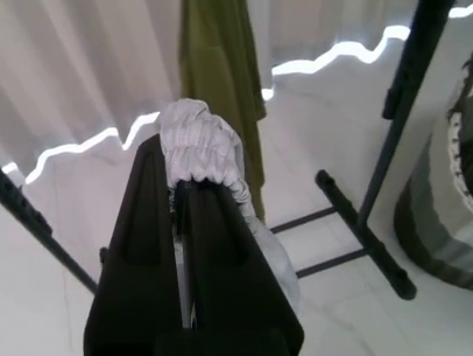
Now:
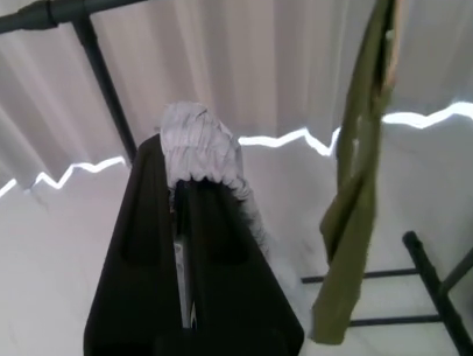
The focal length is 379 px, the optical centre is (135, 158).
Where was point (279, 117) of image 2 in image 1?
[172, 85]
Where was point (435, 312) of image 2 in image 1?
[359, 246]
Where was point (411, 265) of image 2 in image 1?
[328, 204]
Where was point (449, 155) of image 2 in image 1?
[341, 92]
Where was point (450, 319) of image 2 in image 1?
[374, 248]
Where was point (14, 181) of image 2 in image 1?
out of view
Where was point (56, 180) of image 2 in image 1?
out of view
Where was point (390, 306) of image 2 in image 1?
[318, 252]
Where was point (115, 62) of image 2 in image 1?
out of view
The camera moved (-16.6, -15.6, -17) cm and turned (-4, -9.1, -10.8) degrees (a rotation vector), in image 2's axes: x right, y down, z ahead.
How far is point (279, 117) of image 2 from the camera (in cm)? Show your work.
Same point in image 1: (172, 85)
Lens distortion: small
With the camera's turn undone = (172, 85) rotated by (4, 9.1, 10.8) degrees = (251, 69)
Shift in y = 69 − 117 = -48 px
Pixels from centre = 69 − 158 = -89 px
Depth = (focal length × move down − pixels from centre × move ahead) / shift = (379 × (-15.6) − (-89) × (-17)) / (-48) = (-5912.4 − 1513) / (-48) = -7425.4 / (-48) = 154.7 cm
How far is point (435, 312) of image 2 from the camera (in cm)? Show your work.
Same point in image 1: (359, 246)
Lens distortion: small
With the camera's turn undone = (359, 246) rotated by (4, 9.1, 10.8) degrees = (423, 277)
Shift in y = 277 − 312 = -35 px
Pixels from centre = 277 − 158 = 119 px
Depth = (focal length × move down − pixels from centre × move ahead) / shift = (379 × (-15.6) − 119 × (-17)) / (-35) = (-5912.4 − (-2023)) / (-35) = -3889.4 / (-35) = 111.1 cm
